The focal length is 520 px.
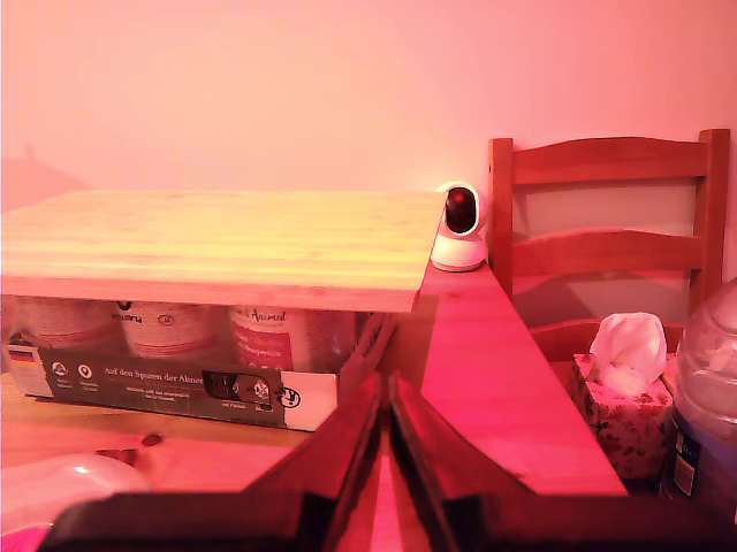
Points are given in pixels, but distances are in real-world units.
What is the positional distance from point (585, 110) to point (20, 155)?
0.80 metres

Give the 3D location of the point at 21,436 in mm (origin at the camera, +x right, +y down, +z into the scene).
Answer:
(-273, 124, 405)

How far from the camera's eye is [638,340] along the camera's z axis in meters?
0.57

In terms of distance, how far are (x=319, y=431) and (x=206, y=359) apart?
333mm

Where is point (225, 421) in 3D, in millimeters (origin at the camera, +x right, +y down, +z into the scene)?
(-120, 116, 419)

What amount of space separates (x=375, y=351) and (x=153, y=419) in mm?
201

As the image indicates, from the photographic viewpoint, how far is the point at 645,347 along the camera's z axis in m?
0.56

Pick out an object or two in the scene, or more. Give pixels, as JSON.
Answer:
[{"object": "clear container", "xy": [705, 391]}]

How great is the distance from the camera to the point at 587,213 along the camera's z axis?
847 mm

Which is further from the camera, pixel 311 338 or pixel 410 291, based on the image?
pixel 311 338

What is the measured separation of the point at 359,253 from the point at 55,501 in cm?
26.1

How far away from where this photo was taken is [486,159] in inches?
30.04

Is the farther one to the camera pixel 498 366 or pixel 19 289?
pixel 498 366

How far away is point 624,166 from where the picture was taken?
2.608 ft

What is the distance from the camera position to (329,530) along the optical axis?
7.1cm

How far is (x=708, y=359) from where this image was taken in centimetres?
48.0

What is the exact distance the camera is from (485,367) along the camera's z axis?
48.2 centimetres

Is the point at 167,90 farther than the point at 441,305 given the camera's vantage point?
Yes
